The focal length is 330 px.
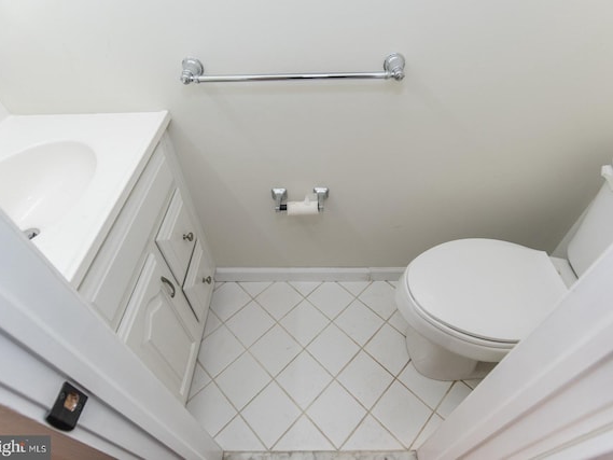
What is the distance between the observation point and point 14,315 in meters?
0.33

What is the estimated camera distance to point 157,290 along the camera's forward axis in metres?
0.94

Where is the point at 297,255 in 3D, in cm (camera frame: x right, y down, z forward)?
(-4, 12, 151)

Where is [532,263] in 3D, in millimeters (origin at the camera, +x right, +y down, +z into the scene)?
(731, 107, 1029)

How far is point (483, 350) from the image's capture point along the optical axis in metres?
0.90

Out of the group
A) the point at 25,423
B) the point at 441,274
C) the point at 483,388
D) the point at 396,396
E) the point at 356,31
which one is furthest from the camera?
the point at 396,396

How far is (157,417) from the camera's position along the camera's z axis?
62cm

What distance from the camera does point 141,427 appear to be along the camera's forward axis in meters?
0.57

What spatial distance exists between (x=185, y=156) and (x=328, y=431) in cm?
107

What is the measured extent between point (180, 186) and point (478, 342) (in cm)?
106

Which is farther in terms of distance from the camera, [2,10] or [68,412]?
[2,10]

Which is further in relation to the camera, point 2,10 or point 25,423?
point 2,10

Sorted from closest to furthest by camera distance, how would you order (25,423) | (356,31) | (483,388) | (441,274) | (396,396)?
1. (25,423)
2. (483,388)
3. (356,31)
4. (441,274)
5. (396,396)

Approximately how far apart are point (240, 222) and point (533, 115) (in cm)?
108

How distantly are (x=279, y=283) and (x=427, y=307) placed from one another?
2.65 feet

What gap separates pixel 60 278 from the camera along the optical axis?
385 millimetres

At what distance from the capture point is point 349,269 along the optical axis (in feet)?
5.11

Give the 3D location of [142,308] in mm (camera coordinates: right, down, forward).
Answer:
(-415, 200, 857)

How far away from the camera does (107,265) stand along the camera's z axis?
72 centimetres

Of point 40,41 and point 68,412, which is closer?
point 68,412

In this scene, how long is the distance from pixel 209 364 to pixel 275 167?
83 cm

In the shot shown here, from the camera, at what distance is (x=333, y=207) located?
4.21ft

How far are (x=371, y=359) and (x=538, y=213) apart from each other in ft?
2.87
